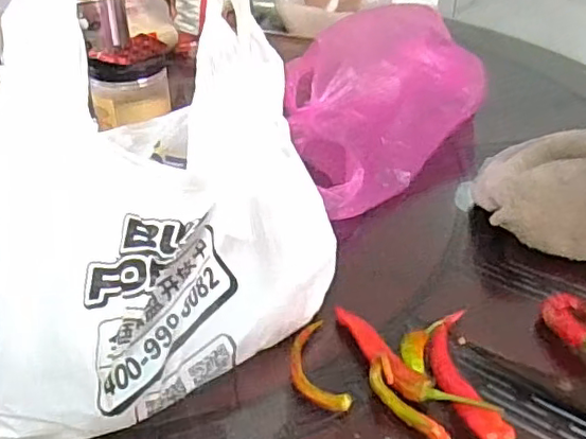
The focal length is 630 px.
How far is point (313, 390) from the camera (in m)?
0.440
